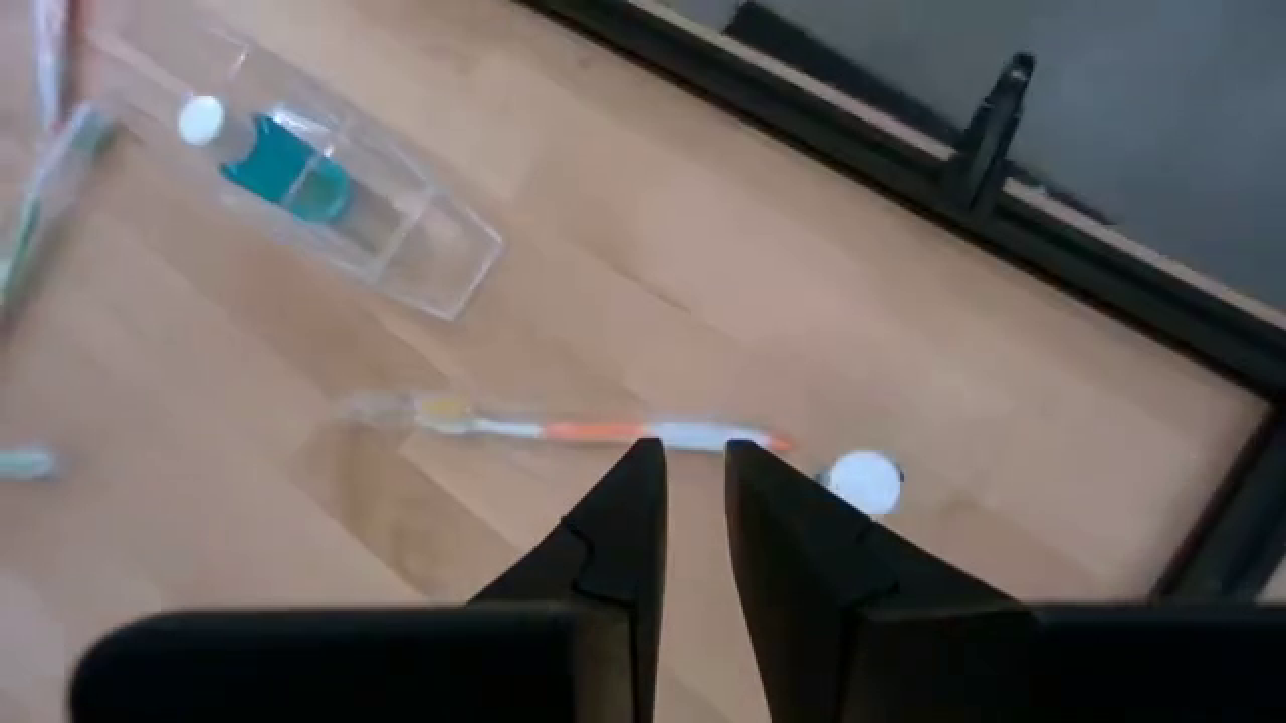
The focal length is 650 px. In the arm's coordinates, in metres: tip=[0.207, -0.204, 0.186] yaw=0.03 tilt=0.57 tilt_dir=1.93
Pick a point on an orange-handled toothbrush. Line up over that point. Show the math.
Orange-handled toothbrush: pixel (581, 426)
Going straight down, the gripper lands at: (751, 473)
Gap right in the image ≈ -0.080 m
Gap up in the image ≈ 0.021 m
Image right, in the arm's axes = (cos(yaw), sin(yaw)) = (cos(0.03), sin(0.03)) = (1.000, 0.030)
Image up, in the arm's axes = (-sin(yaw), cos(yaw)) = (-0.030, 1.000)
Move = gap right × image right + gap up × image up = -0.080 × (1.000, 0.030) + 0.021 × (-0.030, 1.000) = (-0.081, 0.019) m
Target = tip + move = (0.207, -0.204) + (-0.081, 0.019) = (0.126, -0.185) m
Distance to move = √((-0.081)² + 0.019²) = 0.083 m
Lined up before the move (within 0.02 m)? 0.083 ≥ 0.02, so no
